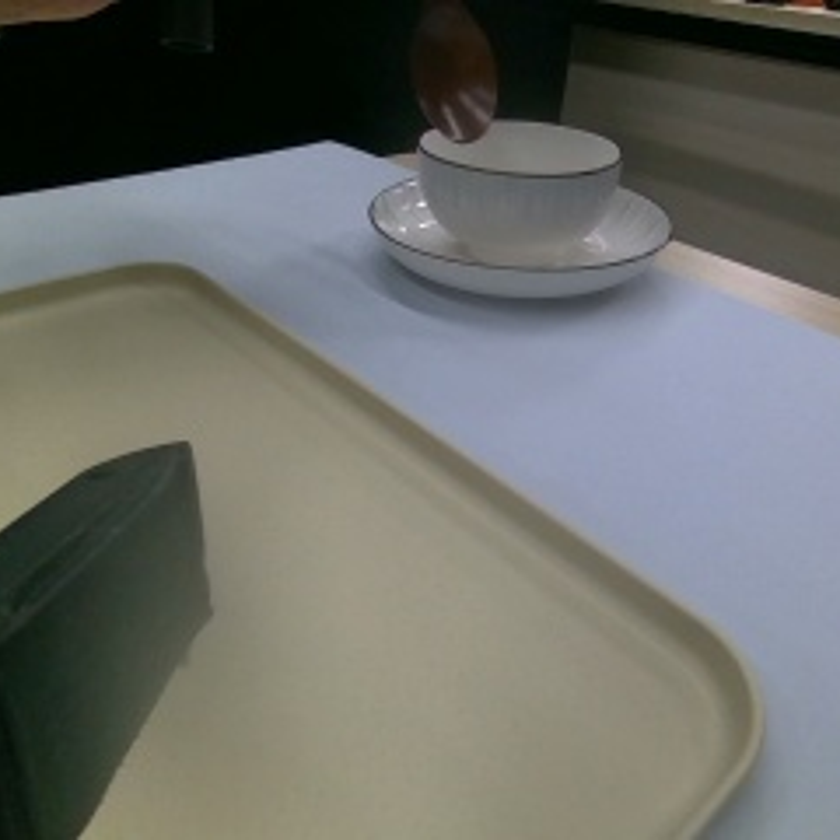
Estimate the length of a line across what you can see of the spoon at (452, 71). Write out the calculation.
Physical size ≈ 4.1 cm
Endpoints: (411, 71), (495, 71)
Size in pixels = 495 - 411 = 84 px
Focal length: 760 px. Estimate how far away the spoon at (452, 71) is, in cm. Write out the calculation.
Depth = focal length * physical size / size in pixels = 760 * 4.1 / 84 = 37.1 cm
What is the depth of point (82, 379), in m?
0.327
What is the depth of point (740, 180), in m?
1.534
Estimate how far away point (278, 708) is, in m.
0.201
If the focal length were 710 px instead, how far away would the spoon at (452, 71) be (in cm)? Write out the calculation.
Depth = focal length * physical size / size in pixels = 710 * 4.1 / 84 = 34.7 cm
